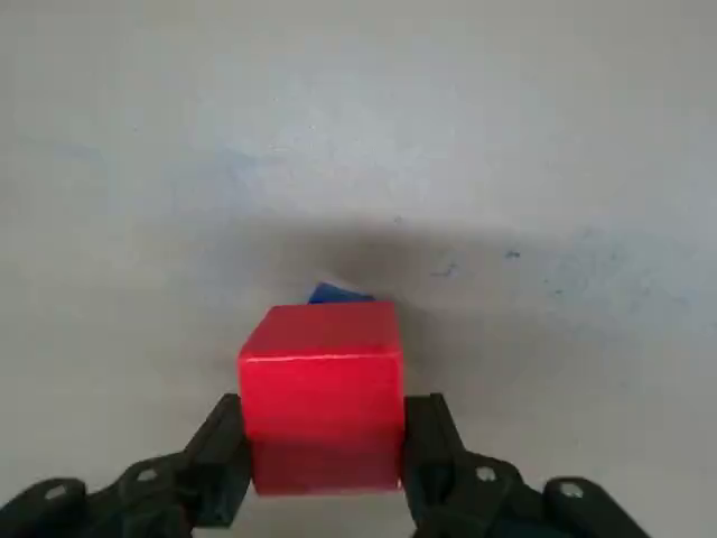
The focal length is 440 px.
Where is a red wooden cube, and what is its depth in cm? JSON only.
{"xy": [323, 393], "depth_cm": 11.6}
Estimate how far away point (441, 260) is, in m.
0.227
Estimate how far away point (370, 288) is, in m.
0.230
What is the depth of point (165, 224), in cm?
22.6
